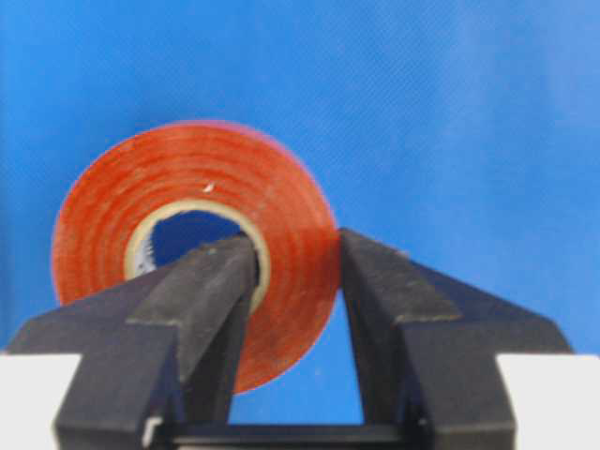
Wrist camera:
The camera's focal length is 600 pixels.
How much farther from the camera is the spot at pixel 385,112 than the spot at pixel 216,266? Answer: 6.7 cm
how far the spot at pixel 559,337 from the spot at pixel 216,266 Answer: 6.7 cm
I need to know which of the spot at pixel 559,337 and the spot at pixel 443,146 is farther from the camera. Answer: the spot at pixel 443,146
how far away is the spot at pixel 449,253 from the camera in this shot Answer: 20.0 cm
Determine whether the spot at pixel 269,294 is positioned at a distance of less than 7 cm from the camera. (yes/no) Answer: no
